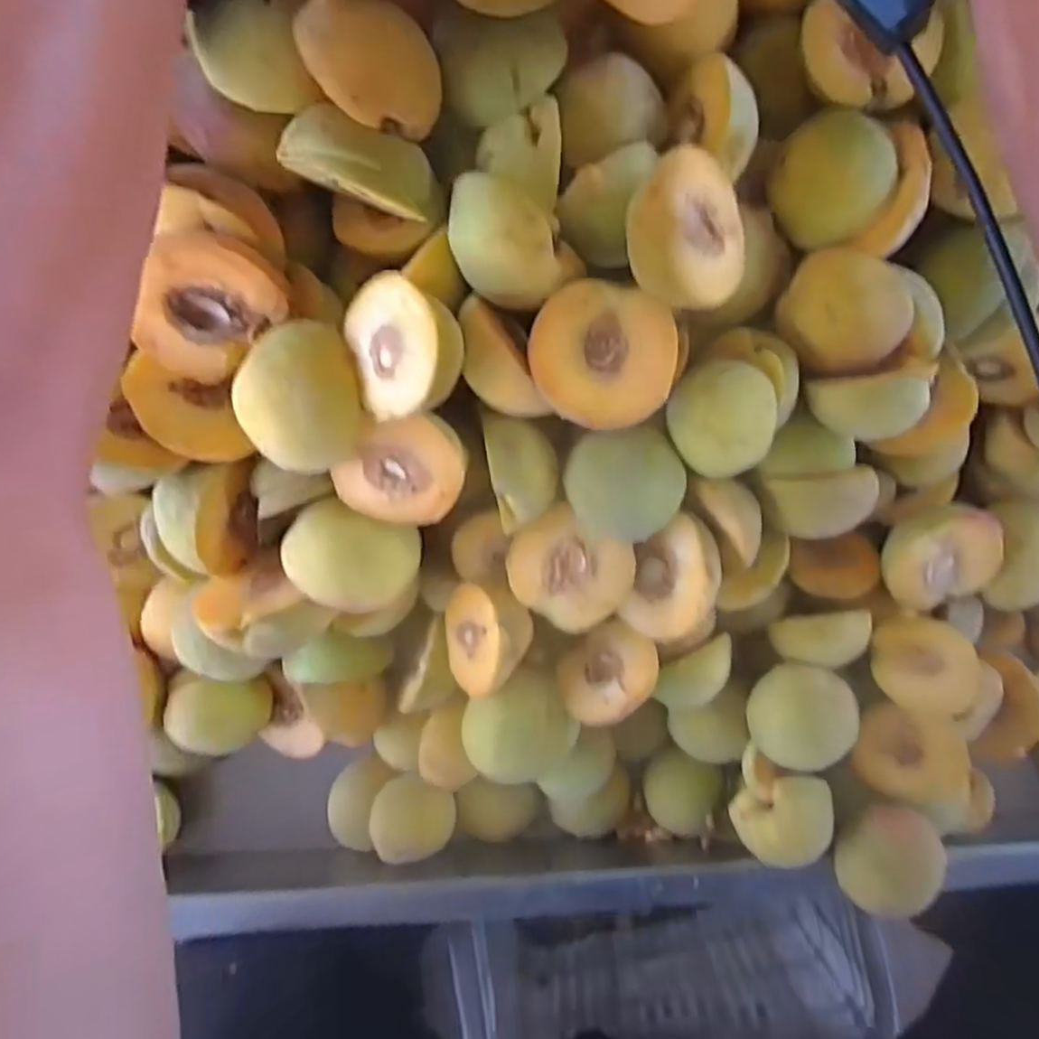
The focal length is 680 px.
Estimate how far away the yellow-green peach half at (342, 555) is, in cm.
34.3
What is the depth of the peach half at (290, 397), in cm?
29.6
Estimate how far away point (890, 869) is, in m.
0.377
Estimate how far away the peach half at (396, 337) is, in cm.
28.9
